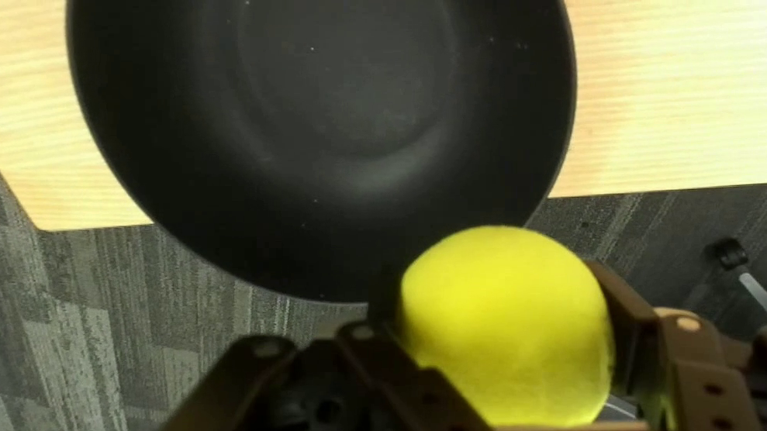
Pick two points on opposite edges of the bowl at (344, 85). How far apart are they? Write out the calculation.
Real size ≈ 16.9 cm
Edge pixels: (101, 151), (566, 151)
Size in pixels = 566 - 101 = 465 px
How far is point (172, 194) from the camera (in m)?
0.238
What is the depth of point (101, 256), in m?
1.423
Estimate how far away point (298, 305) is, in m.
1.495
